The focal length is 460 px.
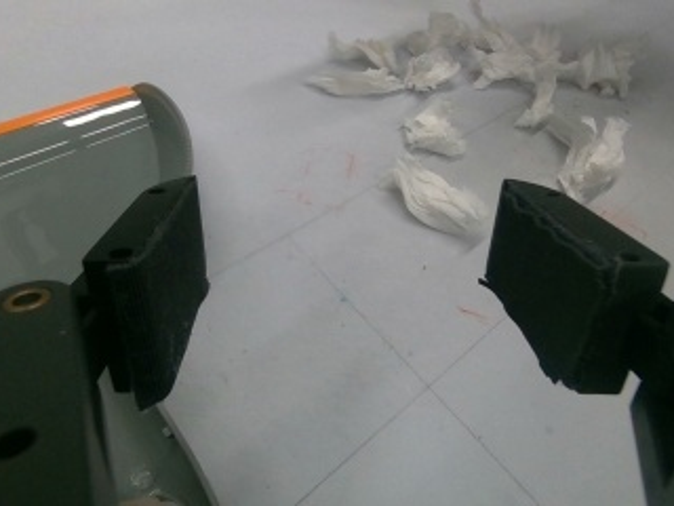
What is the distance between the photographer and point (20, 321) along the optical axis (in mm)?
68

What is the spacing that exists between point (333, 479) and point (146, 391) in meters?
0.10

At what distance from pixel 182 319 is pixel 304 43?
28.2cm

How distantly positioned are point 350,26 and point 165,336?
12.73 inches

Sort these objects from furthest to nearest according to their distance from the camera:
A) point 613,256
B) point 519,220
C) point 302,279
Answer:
point 302,279 → point 519,220 → point 613,256

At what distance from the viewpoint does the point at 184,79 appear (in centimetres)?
28.2

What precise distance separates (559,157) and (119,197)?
0.25 meters

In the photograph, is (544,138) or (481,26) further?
(481,26)

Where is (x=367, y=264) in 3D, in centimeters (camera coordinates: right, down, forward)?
(1.4, 0.5, 21.3)

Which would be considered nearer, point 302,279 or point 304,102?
point 302,279

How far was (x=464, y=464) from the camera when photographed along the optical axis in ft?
0.54

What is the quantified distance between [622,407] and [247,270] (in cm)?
16.5

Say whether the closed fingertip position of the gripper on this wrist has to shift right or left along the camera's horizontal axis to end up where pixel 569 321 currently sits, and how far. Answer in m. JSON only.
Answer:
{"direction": "right", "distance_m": 0.042}

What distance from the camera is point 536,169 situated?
0.27 meters

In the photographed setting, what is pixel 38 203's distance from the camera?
0.684 feet

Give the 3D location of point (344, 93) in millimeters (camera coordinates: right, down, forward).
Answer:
(4, -101, 290)

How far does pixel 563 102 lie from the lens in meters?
0.32

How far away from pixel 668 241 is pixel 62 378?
0.29m

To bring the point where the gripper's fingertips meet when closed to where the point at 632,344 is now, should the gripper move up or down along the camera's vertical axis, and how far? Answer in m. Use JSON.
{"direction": "down", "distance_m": 0.021}

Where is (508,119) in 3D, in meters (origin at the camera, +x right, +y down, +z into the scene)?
(0.110, -0.086, 0.297)

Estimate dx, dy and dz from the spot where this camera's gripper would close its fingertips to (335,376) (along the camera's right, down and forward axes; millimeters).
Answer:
(-1, 53, 71)

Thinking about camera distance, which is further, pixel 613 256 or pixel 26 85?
pixel 26 85

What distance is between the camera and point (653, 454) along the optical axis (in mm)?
70

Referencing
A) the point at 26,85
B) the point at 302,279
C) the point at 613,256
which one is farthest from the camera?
the point at 26,85

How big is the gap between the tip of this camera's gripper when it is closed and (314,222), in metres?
0.12

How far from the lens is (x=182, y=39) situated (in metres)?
0.31

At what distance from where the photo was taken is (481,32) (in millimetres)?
361
